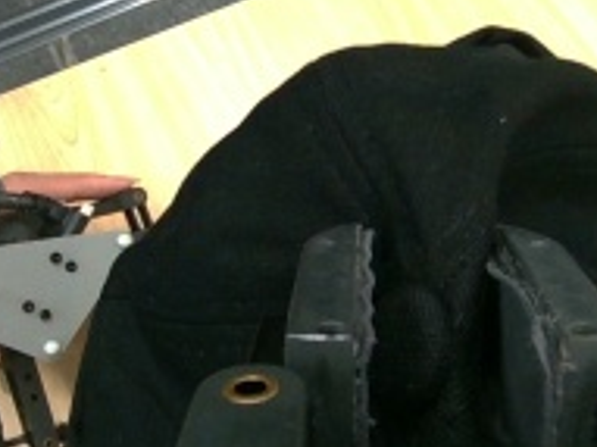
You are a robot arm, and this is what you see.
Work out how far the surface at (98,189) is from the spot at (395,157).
Close to 26 centimetres.
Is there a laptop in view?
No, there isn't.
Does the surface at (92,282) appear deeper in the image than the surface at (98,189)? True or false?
false
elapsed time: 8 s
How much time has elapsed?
8 s
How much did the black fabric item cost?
Can't tell from the photo.
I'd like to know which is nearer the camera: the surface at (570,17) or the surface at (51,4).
The closer one is the surface at (570,17).
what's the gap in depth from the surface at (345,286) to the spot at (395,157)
3 centimetres, approximately.
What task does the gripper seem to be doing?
Handling a piece of black cloth, it seems.
